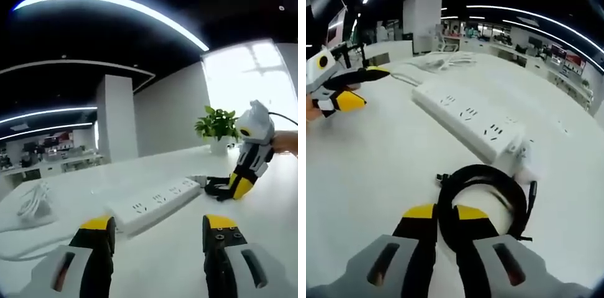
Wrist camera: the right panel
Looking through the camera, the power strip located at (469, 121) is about 17.8 centimetres away.
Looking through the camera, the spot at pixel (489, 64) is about 52.7 centimetres away.
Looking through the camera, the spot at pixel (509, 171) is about 16.2 centimetres away.
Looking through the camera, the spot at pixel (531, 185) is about 13.2 centimetres away.
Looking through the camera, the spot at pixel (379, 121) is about 19.8 centimetres away.
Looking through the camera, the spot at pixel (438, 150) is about 17.1 centimetres away.
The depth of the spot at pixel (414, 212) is 9.3 centimetres.
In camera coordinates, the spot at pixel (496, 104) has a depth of 26.2 centimetres.
